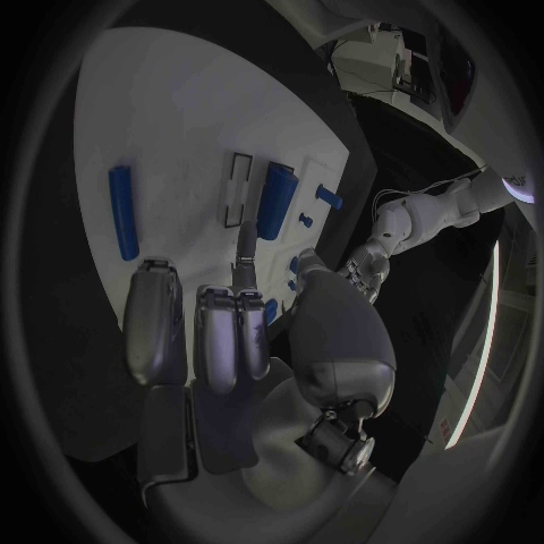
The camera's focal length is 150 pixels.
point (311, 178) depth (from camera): 0.204 metres
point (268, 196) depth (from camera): 0.140 metres
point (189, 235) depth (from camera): 0.128 metres
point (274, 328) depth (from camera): 0.463 metres
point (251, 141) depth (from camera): 0.122 metres
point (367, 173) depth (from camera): 0.435 metres
